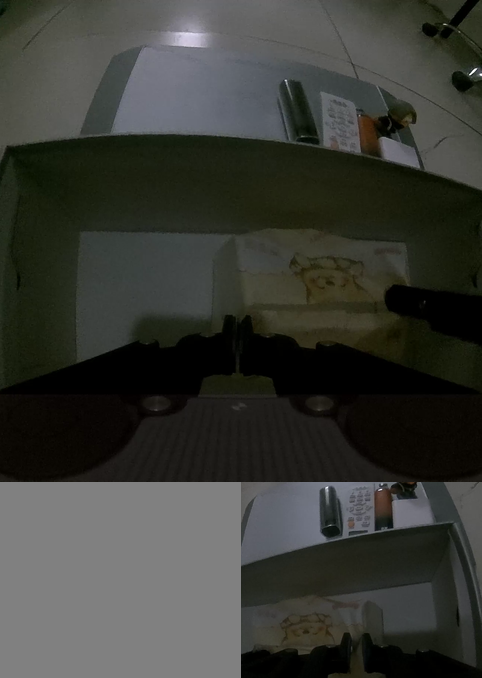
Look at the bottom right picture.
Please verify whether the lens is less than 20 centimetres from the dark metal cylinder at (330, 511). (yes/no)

No.

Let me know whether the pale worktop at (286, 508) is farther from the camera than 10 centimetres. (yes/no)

Yes.

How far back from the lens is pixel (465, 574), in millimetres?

112 millimetres, roughly.

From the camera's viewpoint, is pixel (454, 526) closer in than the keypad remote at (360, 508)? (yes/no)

Yes.

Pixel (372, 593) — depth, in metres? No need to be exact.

0.24 metres or so.

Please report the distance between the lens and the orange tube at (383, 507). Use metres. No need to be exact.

Its depth is about 0.25 metres.

